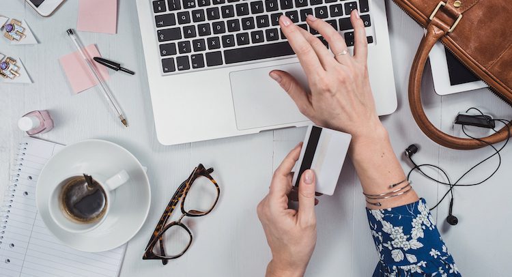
How far is the eyeglasses at <190, 207> from me, looking through this camera?
81.1 centimetres
Is the breadth of the white coffee cup at <108, 199> smaller than 5 centimetres? (yes/no)
no
How wide is the white saucer at <121, 201> from the gripper's point of view?
14.7 centimetres
How wide is the white credit card at <323, 157>, for grasping purposes?
5.4 centimetres
What gripper opening do I need for the coffee cup at <84, 200>?
7.4 centimetres
Tell me the actual length of the white credit card at <323, 157>.
7.8 centimetres
Work out how far the coffee cup at <84, 200> is from the camera's viewpoint.
77.2 centimetres
Roughly how far is the white credit card at <323, 157> from the pen at <97, 77> in the actual scene?
32.0 centimetres
